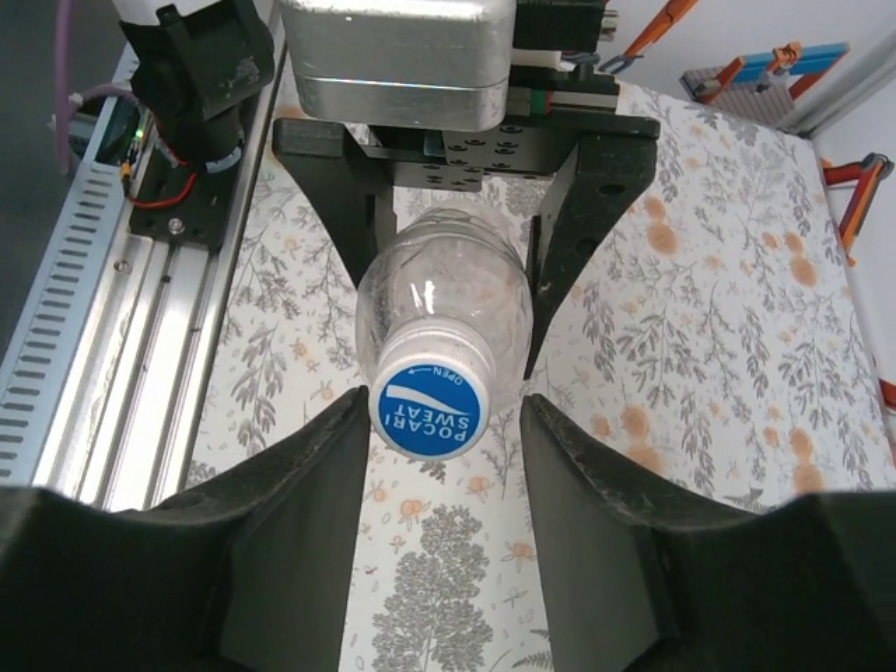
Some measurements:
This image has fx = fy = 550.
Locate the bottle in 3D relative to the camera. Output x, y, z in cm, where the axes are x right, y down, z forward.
(-0.2, -0.4, 14.9)
